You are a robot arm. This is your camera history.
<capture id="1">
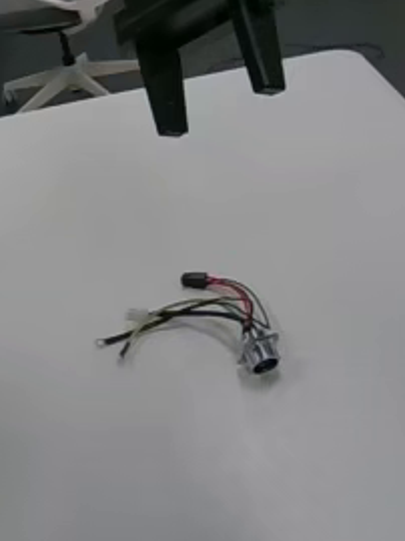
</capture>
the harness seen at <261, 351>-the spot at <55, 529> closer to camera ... The spot at <55, 529>.
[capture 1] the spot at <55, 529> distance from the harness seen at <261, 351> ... 8.8 inches.
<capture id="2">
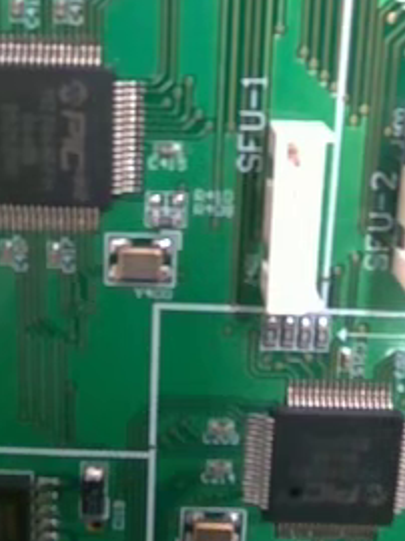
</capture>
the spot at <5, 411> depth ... 2.4 inches.
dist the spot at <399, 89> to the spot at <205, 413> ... 1.1 inches.
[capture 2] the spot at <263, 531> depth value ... 2.6 inches.
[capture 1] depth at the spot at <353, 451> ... 23.9 inches.
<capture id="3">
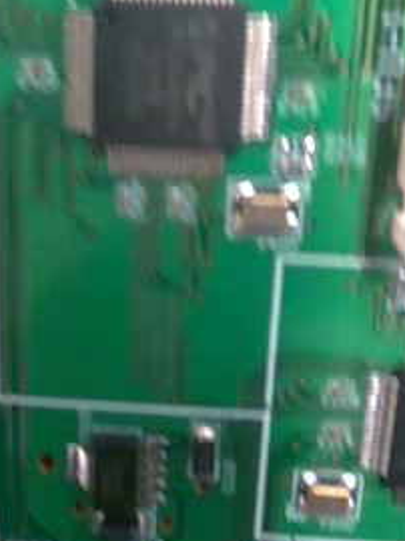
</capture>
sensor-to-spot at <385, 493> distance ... 2.5 inches.
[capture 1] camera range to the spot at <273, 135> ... 40.7 inches.
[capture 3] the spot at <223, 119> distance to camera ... 2.0 inches.
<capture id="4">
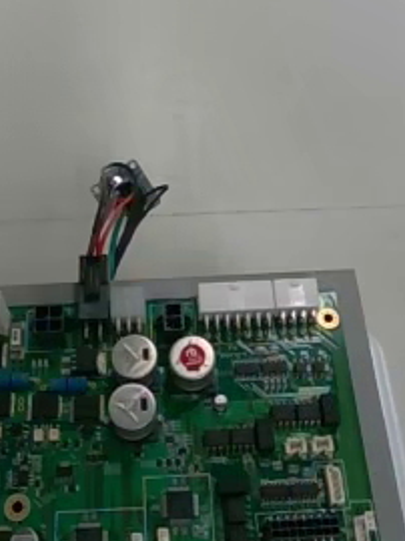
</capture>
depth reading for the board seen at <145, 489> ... 12.0 inches.
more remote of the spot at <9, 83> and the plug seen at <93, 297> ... The spot at <9, 83>.
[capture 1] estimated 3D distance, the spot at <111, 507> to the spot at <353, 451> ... 7.2 inches.
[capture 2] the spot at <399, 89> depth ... 2.1 inches.
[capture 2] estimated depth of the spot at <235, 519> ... 2.6 inches.
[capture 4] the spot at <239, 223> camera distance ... 21.5 inches.
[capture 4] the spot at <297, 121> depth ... 23.1 inches.
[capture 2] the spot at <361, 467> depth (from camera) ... 2.5 inches.
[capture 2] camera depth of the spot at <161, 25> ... 2.0 inches.
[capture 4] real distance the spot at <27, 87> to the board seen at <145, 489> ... 15.2 inches.
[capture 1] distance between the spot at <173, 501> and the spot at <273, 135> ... 22.5 inches.
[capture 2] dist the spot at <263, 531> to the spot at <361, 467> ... 0.4 inches.
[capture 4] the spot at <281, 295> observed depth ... 13.2 inches.
